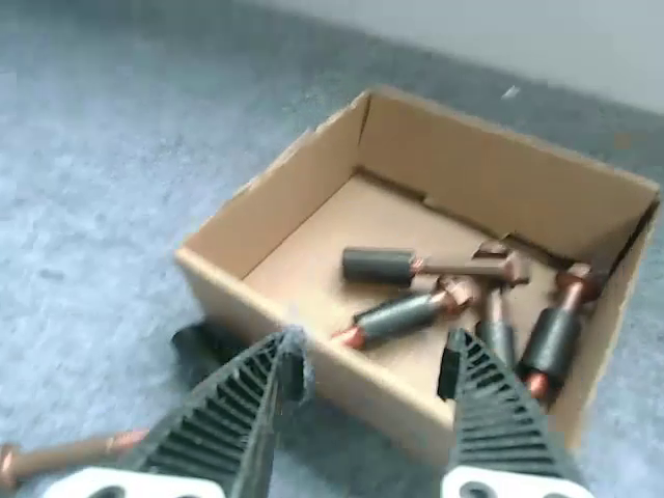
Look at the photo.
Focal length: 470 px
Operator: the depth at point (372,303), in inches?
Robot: Estimated at 8.9in.
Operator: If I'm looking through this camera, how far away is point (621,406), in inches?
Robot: Roughly 7.7in from the viewpoint.
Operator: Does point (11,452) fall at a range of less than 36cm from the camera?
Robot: yes
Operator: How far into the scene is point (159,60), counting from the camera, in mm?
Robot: That's 383mm.
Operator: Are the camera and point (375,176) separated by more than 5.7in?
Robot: yes
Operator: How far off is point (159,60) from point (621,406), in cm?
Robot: My estimate is 39.2cm.
